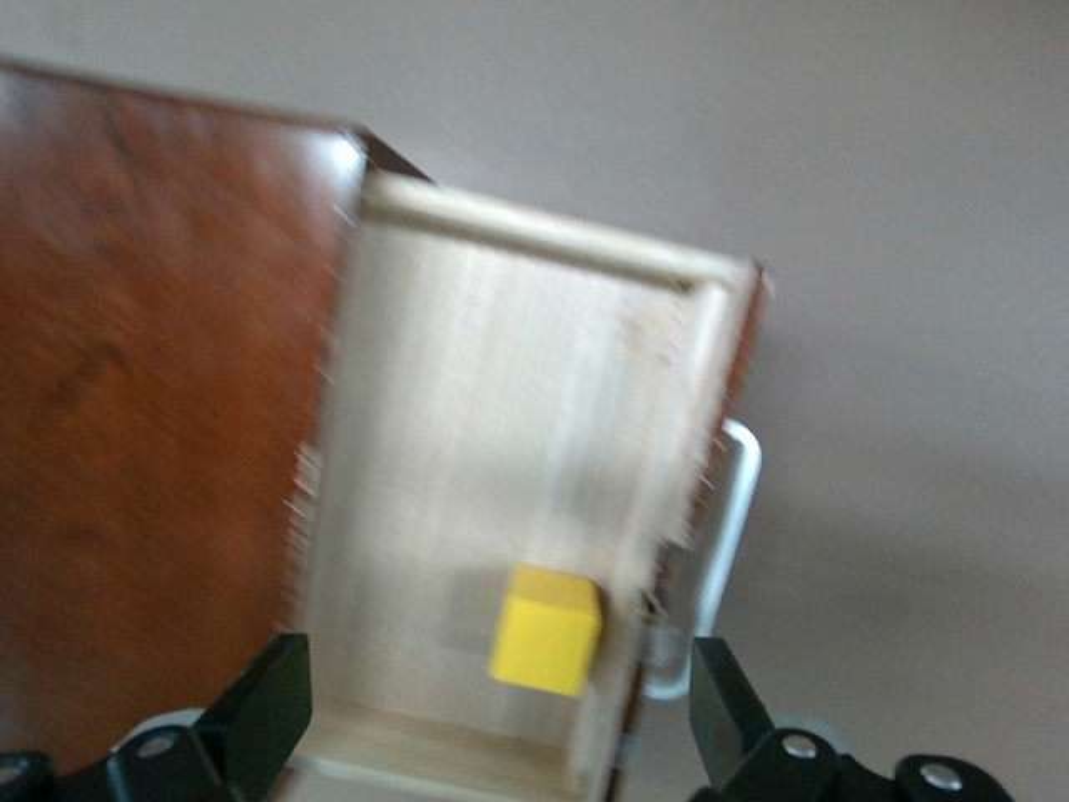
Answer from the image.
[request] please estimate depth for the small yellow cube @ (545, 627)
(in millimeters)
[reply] 350
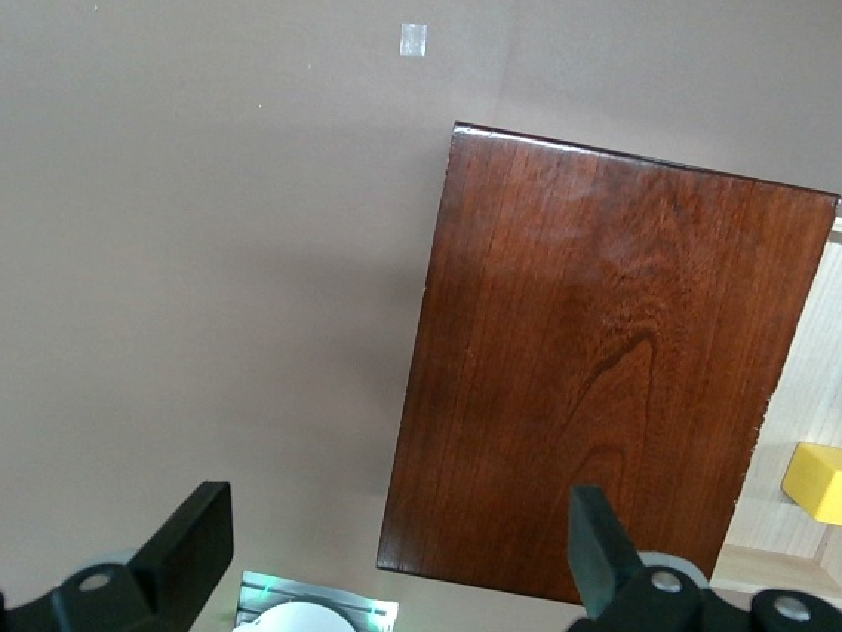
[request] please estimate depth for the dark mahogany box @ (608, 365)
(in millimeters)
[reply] 402
